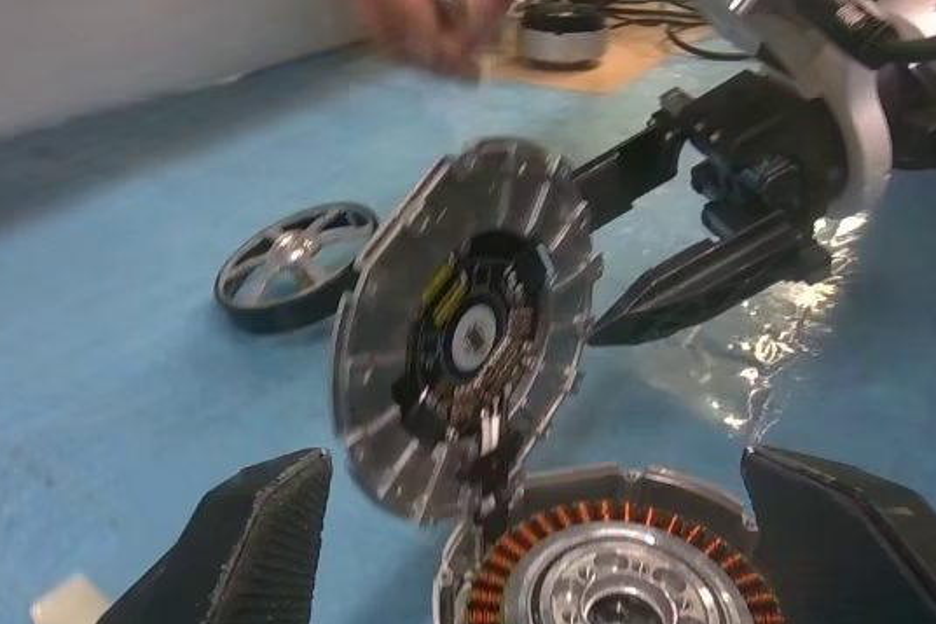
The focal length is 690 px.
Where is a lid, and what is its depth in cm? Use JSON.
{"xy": [463, 325], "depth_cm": 16.1}
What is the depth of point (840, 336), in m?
0.295
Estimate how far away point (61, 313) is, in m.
0.340
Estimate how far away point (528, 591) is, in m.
0.169
